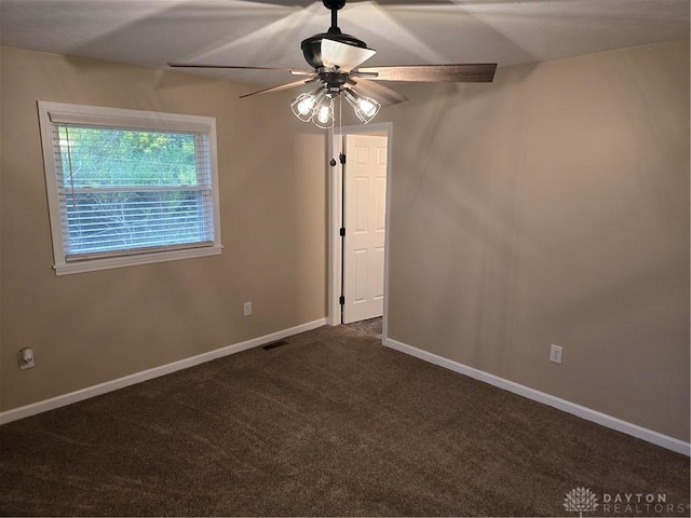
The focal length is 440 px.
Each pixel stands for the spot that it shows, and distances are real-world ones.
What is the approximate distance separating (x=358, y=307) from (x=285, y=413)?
6.49 ft

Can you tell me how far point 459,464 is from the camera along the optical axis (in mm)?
2441

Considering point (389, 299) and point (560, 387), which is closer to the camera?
point (560, 387)

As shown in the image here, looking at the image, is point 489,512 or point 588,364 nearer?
point 489,512

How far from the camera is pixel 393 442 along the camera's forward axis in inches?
104

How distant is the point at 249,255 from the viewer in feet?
12.8

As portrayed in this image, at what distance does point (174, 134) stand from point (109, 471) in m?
2.29

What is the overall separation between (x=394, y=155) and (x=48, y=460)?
10.4 feet

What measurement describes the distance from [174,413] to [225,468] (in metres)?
0.73

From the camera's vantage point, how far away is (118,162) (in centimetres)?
306

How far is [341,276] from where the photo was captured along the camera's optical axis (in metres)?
4.59

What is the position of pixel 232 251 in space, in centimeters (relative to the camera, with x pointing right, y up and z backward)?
(-97, 6, -378)

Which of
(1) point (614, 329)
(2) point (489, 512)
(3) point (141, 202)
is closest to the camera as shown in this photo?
(2) point (489, 512)

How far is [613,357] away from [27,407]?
12.3 feet

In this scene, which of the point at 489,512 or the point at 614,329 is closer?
the point at 489,512

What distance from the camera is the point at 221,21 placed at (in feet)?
6.98

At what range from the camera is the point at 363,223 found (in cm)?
459

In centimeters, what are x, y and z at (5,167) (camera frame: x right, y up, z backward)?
(-201, 54, -261)

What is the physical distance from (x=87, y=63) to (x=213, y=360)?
7.83ft

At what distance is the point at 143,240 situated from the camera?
3.27m

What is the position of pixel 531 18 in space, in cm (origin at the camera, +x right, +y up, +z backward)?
(86, 111, -203)

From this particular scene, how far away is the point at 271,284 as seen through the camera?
4129 millimetres

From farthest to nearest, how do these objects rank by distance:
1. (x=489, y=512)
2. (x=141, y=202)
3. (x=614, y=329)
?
(x=141, y=202) > (x=614, y=329) > (x=489, y=512)
